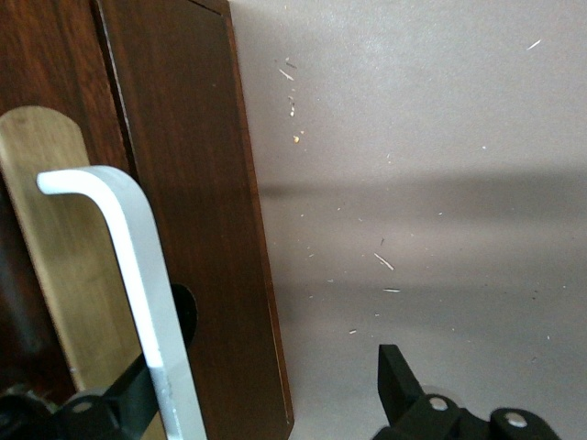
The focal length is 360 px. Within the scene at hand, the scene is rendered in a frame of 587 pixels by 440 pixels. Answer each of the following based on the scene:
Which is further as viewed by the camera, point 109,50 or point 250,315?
point 250,315

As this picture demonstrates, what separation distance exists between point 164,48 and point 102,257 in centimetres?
11.0

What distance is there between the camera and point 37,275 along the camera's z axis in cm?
11.4

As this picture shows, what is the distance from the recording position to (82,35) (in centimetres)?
13.6

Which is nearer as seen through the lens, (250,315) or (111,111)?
(111,111)

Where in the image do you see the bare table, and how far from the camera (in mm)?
(430, 137), 216 mm

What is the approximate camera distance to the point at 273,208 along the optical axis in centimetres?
26.8

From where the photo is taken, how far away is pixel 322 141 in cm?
23.9

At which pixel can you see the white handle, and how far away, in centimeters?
(138, 275), 11.0 centimeters

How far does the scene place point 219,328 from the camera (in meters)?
0.218

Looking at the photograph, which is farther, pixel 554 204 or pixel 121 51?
pixel 554 204

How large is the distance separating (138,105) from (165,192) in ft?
0.139

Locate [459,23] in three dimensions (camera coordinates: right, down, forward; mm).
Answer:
(90, -110, 193)

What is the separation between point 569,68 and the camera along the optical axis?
183 millimetres

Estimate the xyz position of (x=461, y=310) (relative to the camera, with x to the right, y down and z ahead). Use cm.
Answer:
(11.3, 5.9, 24.1)

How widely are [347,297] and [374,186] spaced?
3.45 inches

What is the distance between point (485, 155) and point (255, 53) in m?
0.160

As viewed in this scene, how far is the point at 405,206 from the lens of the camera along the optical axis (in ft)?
0.765

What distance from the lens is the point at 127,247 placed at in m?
0.108
